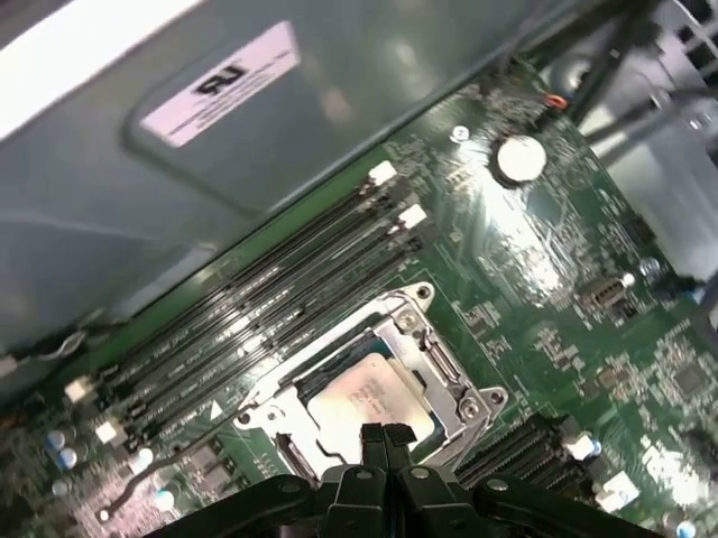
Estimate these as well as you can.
The camera sees the spot at pixel (693, 200) at a depth of 0.21 m.
The distance between the lens and the spot at pixel (228, 197) is 0.14 m.
The distance from the cpu cover seen at (450, 364) to the spot at pixel (100, 484) is 0.16 m.
Measured from the camera, the spot at pixel (293, 318) is 0.19 m away.
The distance of the spot at pixel (693, 200) from the spot at pixel (293, 318) is about 0.19 m.
The camera sees the spot at pixel (641, 141) at a depth of 0.21 m.
